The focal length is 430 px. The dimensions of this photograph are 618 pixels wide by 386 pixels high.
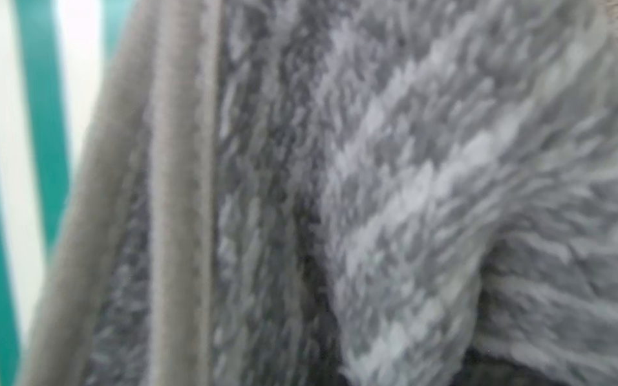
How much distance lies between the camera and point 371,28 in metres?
0.055

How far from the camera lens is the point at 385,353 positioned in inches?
2.82

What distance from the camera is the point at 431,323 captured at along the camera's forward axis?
68mm

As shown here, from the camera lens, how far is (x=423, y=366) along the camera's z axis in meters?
0.070

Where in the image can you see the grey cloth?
(384,131)
